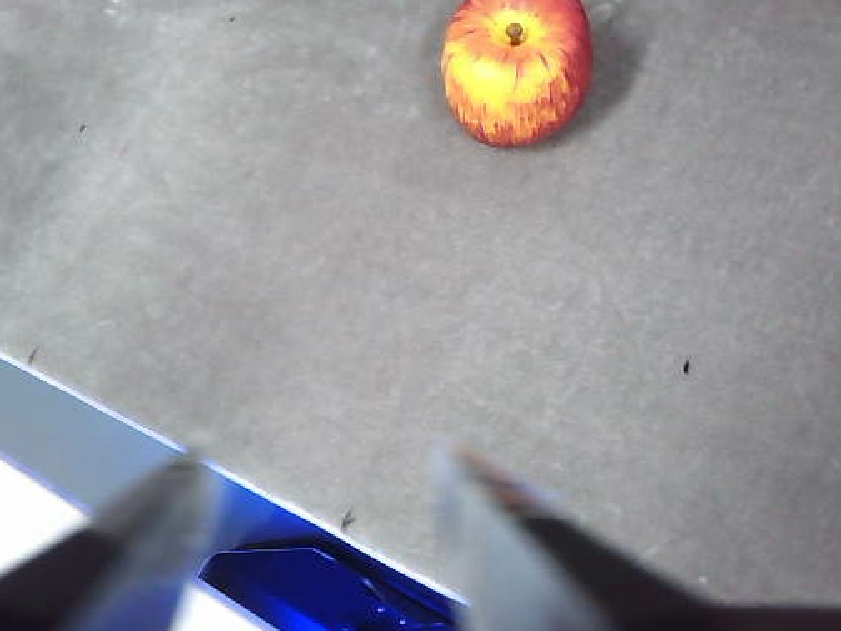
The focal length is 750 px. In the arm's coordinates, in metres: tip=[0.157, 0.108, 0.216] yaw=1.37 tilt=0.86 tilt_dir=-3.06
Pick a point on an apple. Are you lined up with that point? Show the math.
Apple: pixel (515, 59)
Spot straight below the gripper: (474, 583)
Error right in the image ≈ 0.043 m
Error up in the image ≈ 0.209 m
Image right, in the arm's axes = (cos(yaw), sin(yaw)) = (cos(1.37), sin(1.37)) = (0.199, 0.980)
Image up, in the arm's axes = (-sin(yaw), cos(yaw)) = (-0.980, 0.199)
Move = error right * image right + error up * image up = 0.043 * (0.199, 0.980) + 0.209 * (-0.980, 0.199) = (-0.196, 0.084) m
Goal = tip + move = (0.157, 0.108) + (-0.196, 0.084) = (-0.039, 0.192) m
Distance to move = sqrt((-0.196)^2 + 0.084^2) = 0.213 m
Lined up (within 0.02 m)? 0.213 >= 0.02, so no
